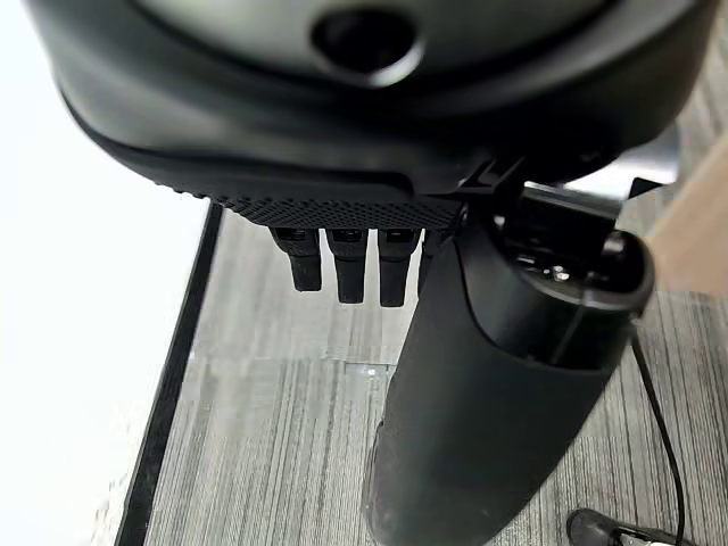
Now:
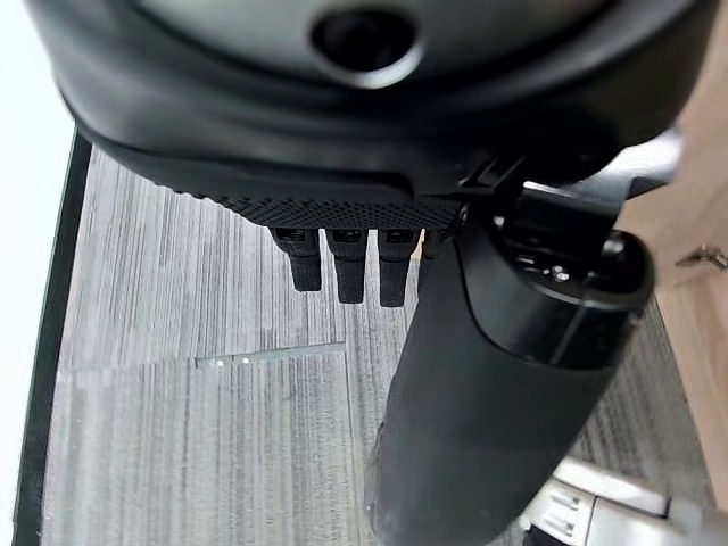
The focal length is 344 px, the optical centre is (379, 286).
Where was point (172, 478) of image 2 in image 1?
[306, 495]
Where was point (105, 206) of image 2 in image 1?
hidden
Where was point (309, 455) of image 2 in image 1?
hidden
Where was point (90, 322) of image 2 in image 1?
[230, 304]
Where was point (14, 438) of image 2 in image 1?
[136, 416]
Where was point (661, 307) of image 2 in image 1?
out of view
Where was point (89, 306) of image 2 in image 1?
[231, 287]
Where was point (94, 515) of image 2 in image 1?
[213, 521]
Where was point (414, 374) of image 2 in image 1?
on the gripper
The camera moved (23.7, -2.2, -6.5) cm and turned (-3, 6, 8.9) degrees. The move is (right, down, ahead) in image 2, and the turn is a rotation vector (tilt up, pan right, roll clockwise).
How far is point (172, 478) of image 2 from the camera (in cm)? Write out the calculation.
Same point in image 1: (306, 495)
Lens distortion: small
Corrected for the turn = (306, 495) rotated by (3, -6, -8.9) degrees = (302, 487)
Parallax in x = 302 - 172 = 130 px
Pixels from centre = 302 - 379 = -77 px
Depth = (focal length * move right - pixels from centre * move ahead) / parallax = (344 * 23.7 - (-77) * (-6.5)) / 130 = (8152.8 - 500.5) / 130 = 7652.3 / 130 = 58.9 cm
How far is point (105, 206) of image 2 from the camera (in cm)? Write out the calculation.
Same point in image 1: hidden, so can't triangulate
Depth by eye ≈ 79.5 cm
